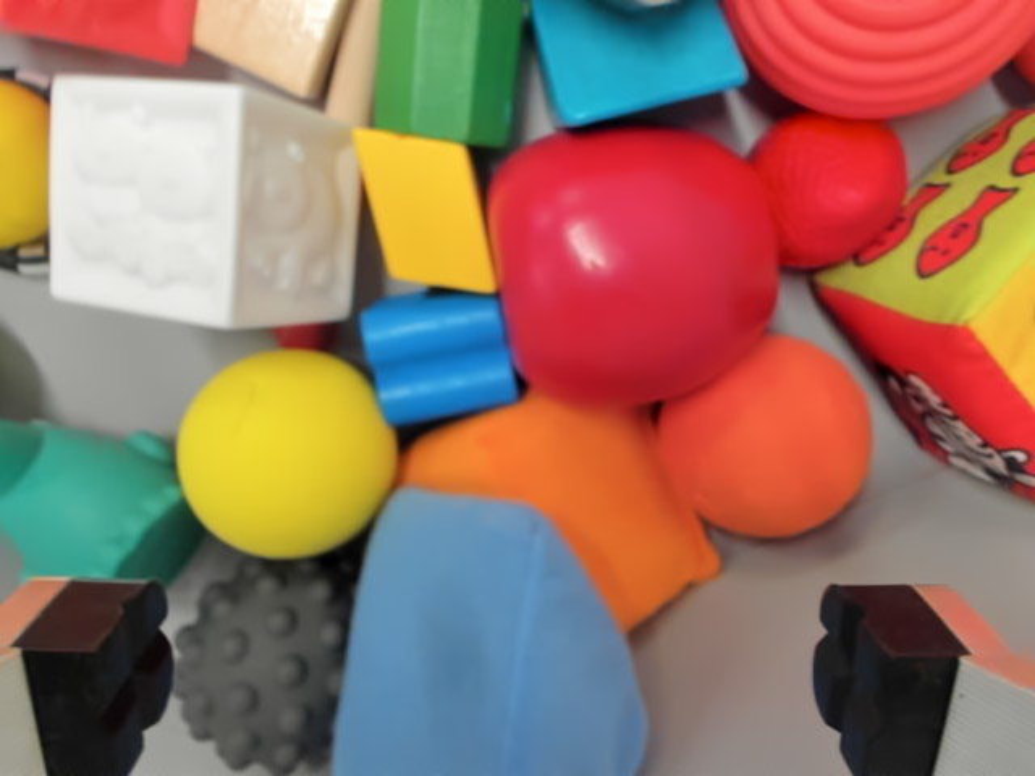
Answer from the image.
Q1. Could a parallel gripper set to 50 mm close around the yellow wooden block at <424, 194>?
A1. Yep

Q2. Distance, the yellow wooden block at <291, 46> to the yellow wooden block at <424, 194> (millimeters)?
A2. 56 mm

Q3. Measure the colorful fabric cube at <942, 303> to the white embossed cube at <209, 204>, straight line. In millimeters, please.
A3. 174 mm

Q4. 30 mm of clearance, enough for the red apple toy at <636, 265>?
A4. Nope

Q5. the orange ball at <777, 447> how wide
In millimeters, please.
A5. 59 mm

